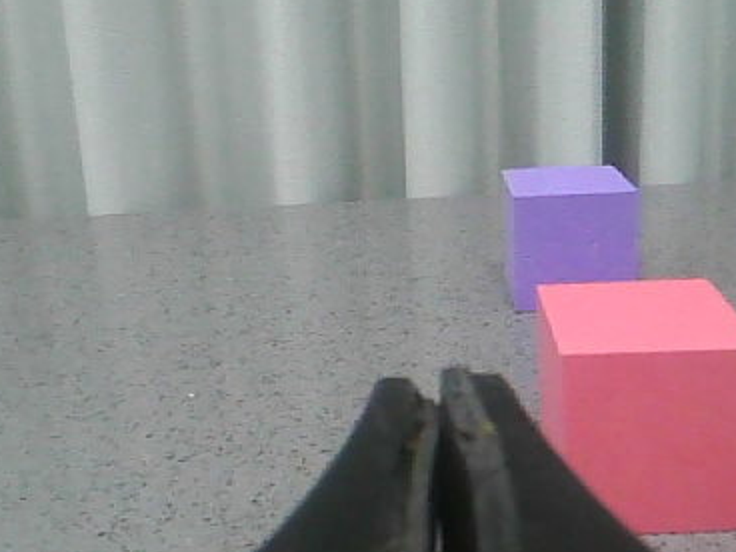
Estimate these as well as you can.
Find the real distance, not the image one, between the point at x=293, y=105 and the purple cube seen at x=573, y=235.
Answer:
My estimate is 11.7 inches.
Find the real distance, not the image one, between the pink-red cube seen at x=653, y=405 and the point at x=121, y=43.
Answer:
My estimate is 20.8 inches.
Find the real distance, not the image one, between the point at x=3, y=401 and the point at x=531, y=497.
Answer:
My estimate is 15.2 inches.
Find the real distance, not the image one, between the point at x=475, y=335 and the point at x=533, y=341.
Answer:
My estimate is 1.1 inches.
